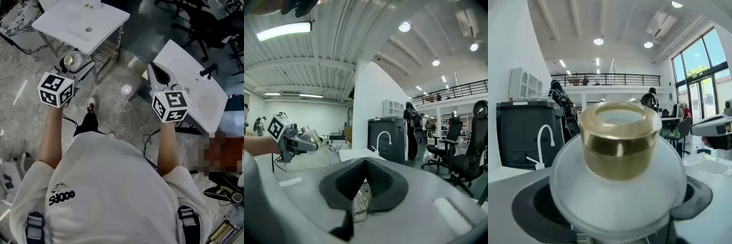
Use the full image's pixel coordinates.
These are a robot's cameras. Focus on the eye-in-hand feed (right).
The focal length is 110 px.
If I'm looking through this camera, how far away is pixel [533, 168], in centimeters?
roughly 73.7 centimeters

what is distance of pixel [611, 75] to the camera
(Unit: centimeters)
roughly 556.5 centimeters

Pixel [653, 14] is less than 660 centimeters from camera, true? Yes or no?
yes

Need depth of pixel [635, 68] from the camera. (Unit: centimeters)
roughly 553.9 centimeters

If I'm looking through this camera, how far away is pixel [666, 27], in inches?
roughly 133.2 inches

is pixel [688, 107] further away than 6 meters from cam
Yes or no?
no

